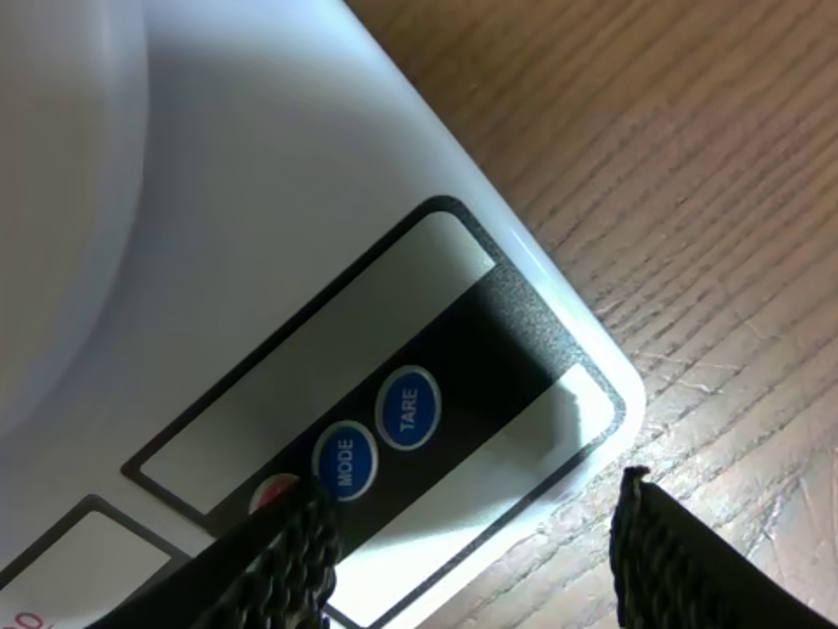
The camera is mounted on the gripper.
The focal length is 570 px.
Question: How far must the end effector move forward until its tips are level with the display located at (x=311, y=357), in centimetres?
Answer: Approximately 0.7 centimeters.

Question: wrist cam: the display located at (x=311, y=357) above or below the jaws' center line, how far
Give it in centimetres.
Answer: Go 2.7 centimeters up.

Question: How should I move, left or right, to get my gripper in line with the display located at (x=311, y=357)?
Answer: Left, no doubt.

